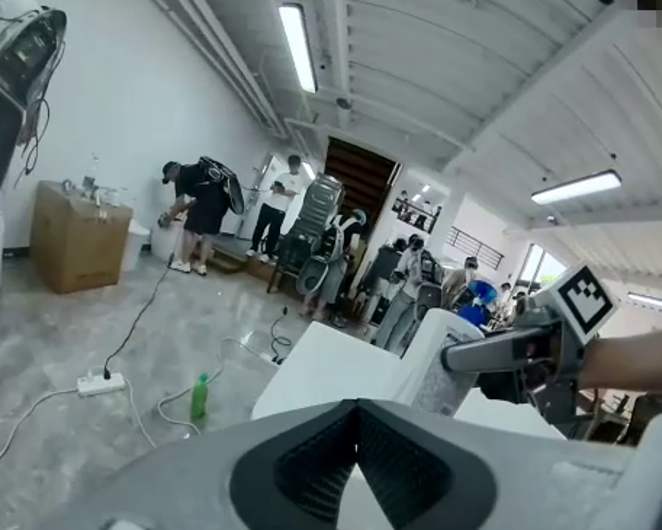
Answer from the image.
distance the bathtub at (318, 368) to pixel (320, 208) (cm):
323
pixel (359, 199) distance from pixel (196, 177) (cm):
300
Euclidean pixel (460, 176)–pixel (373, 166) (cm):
157
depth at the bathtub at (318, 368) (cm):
69
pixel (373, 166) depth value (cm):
393
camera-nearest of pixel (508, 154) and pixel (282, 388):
pixel (282, 388)
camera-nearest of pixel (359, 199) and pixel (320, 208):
pixel (320, 208)
